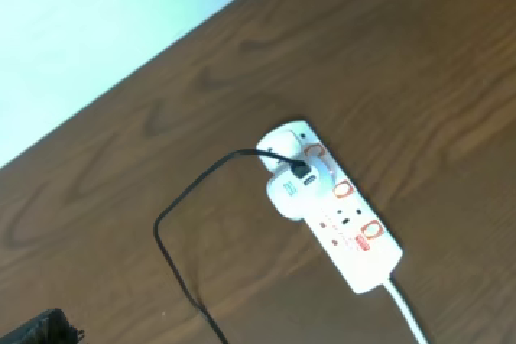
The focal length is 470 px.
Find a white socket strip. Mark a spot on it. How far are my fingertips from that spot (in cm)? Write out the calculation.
Where the fingertips would meet: pixel (292, 334), depth ≈ 9.5 cm
White socket strip: pixel (360, 244), depth ≈ 48.8 cm
Forward = object depth − fingertip depth = 48.8 − 9.5 = 39.3 cm
Right of the fingertips ≈ 7.0 cm
Down from the fingertips ≈ 5.1 cm
Total distance = √(forward² + right² + down²) = √(39.3² + 7.0² + 5.1²) = 40.2 cm
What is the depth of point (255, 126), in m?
0.586
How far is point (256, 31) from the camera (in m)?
0.625
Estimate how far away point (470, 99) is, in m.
0.535
